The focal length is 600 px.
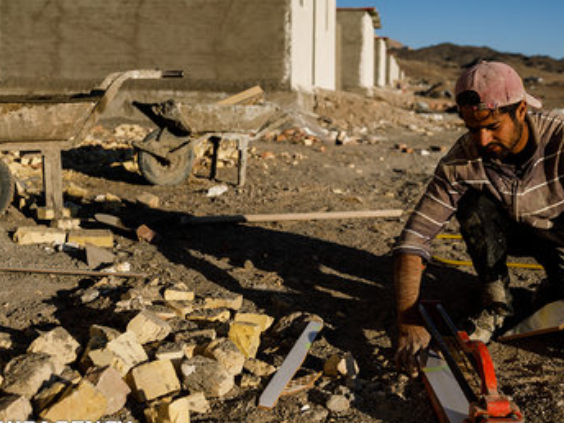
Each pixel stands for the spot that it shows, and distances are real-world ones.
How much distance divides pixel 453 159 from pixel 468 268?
140 centimetres

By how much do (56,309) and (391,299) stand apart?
177 centimetres

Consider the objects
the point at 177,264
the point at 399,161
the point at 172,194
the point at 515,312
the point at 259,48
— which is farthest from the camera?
the point at 259,48

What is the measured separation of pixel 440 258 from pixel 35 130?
3.16m

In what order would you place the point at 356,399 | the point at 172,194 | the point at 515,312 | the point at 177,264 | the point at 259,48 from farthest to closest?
1. the point at 259,48
2. the point at 172,194
3. the point at 177,264
4. the point at 515,312
5. the point at 356,399

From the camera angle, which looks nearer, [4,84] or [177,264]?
[177,264]

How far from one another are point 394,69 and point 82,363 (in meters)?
41.8

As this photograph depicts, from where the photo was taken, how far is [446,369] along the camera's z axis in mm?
2394

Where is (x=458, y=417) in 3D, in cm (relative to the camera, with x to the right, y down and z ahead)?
(62, 72, 210)

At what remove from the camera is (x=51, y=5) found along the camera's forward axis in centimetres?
1043

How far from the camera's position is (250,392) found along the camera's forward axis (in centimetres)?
245

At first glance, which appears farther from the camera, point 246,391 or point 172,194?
point 172,194

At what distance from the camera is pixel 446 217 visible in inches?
106

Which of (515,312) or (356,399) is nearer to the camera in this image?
(356,399)

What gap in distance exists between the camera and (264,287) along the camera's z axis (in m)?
3.61

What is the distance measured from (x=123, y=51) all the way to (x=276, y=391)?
913cm

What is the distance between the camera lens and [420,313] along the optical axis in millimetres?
2587

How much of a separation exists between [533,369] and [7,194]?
12.8 feet

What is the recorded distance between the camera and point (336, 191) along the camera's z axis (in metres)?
6.24

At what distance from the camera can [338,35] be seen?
69.7ft

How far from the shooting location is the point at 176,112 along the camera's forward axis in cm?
600

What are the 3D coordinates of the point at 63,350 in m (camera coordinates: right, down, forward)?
(-0.85, 0.54, 2.49)

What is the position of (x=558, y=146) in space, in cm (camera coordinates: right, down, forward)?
(124, -29, 257)
